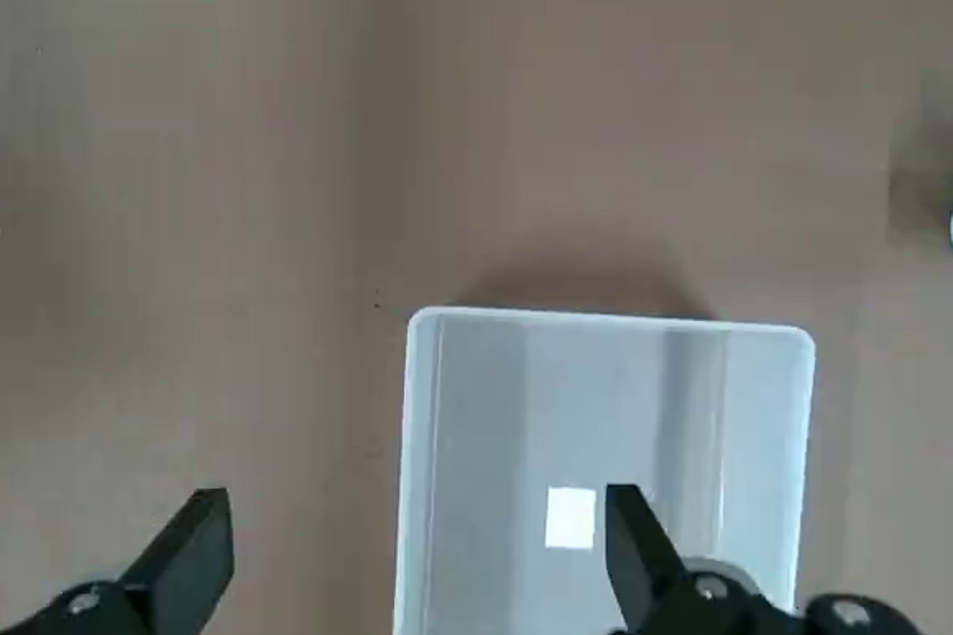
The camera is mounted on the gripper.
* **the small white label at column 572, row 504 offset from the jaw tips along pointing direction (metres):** 0.30
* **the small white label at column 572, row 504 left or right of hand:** right
